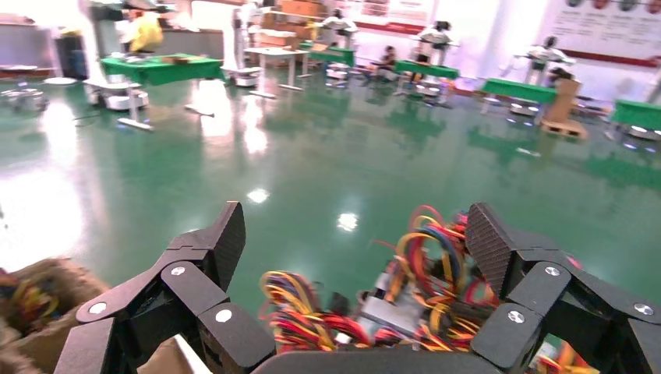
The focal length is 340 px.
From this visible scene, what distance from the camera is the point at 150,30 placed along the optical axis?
5618 millimetres

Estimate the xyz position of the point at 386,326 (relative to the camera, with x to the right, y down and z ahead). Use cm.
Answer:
(5.9, 14.9, 37.4)

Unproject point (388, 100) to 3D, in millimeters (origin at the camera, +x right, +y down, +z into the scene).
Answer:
(1007, -1638, 6144)

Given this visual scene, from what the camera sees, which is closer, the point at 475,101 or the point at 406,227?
the point at 406,227

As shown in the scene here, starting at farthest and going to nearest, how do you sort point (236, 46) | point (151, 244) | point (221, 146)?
point (236, 46) > point (221, 146) > point (151, 244)

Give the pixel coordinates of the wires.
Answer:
[421,287]

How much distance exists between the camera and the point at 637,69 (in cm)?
633.2

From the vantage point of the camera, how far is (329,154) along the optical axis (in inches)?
139.90

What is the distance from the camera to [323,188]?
283.4cm

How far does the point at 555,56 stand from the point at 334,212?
6.220 meters

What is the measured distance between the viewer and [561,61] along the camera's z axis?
247.63 inches

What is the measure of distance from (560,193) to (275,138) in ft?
9.956

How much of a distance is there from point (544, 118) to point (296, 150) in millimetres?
4879

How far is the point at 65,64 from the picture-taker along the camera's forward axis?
178.87 inches

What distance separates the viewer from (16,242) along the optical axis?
1914mm

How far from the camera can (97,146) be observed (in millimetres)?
3060

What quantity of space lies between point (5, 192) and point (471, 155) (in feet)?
14.279

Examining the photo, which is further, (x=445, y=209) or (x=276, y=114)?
(x=276, y=114)
